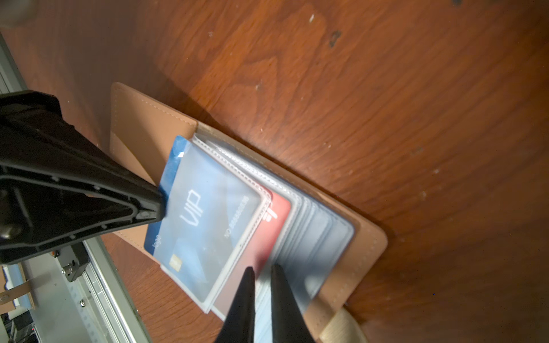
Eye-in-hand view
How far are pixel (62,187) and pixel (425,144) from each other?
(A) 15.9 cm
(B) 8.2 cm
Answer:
A
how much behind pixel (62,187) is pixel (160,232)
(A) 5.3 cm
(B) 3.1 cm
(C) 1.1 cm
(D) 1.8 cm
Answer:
B
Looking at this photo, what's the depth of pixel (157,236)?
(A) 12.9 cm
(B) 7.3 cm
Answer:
A
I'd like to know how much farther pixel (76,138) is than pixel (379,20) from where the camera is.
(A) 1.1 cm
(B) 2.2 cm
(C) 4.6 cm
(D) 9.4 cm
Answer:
C
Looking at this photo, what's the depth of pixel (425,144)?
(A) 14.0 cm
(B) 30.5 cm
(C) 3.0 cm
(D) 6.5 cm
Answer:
D
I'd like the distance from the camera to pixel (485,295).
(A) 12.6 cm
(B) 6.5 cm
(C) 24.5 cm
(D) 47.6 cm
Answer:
B
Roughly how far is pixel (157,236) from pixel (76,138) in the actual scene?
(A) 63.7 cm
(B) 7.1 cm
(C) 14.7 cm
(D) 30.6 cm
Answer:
B
